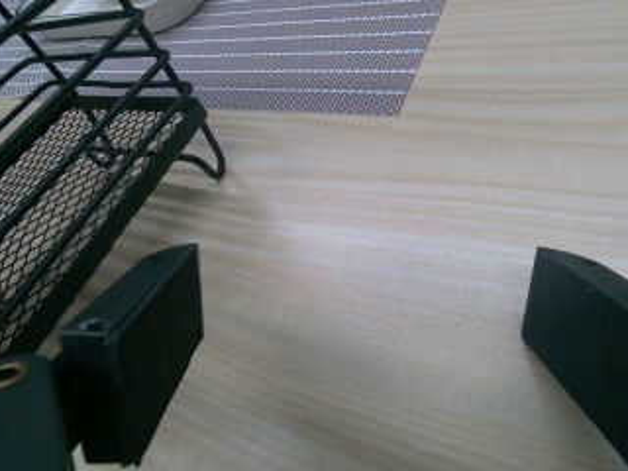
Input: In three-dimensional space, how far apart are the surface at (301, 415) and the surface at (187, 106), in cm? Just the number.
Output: 11.0
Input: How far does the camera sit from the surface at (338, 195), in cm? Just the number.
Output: 14.3
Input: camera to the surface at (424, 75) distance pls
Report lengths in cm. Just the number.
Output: 15.8
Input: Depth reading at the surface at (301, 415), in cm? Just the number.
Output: 10.9
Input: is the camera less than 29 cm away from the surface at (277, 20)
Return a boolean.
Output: True
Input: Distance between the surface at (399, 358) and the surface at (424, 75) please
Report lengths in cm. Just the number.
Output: 10.5
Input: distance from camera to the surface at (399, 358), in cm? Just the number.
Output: 10.9
